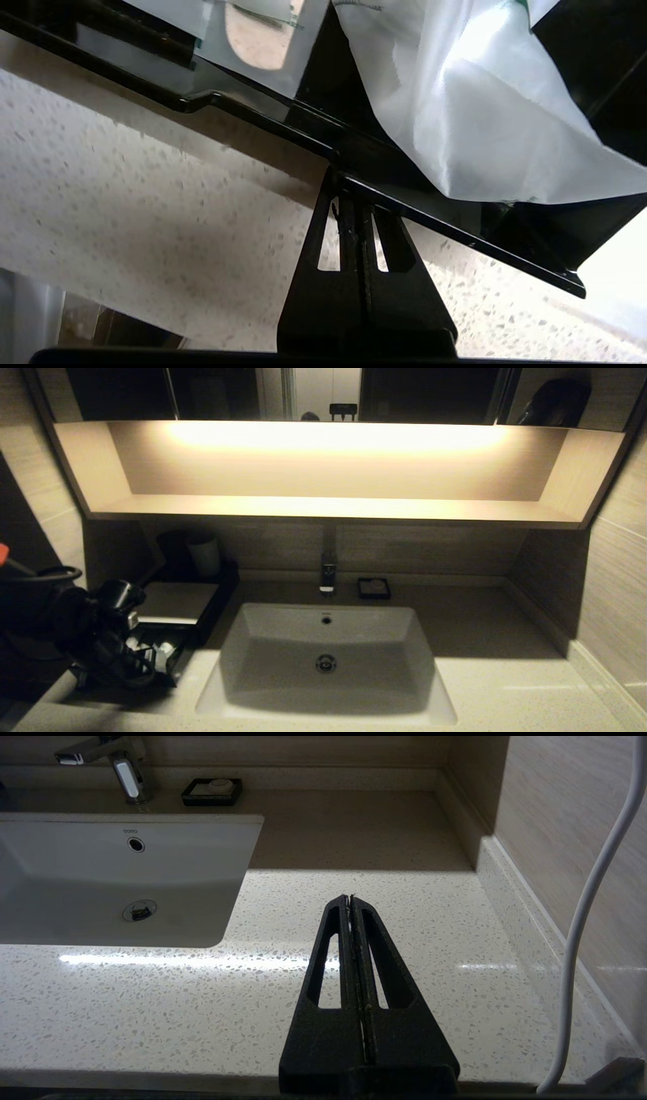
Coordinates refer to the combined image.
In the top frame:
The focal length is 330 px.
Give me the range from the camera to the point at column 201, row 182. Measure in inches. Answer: Depth: 6.3 in.
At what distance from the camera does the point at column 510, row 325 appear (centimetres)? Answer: I'd say 18.8 cm.
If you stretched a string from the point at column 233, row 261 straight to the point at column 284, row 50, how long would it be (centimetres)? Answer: Just about 11.2 cm.
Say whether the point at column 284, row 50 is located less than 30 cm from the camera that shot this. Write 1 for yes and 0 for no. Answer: 1
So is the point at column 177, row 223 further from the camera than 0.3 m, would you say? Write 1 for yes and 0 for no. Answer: 0
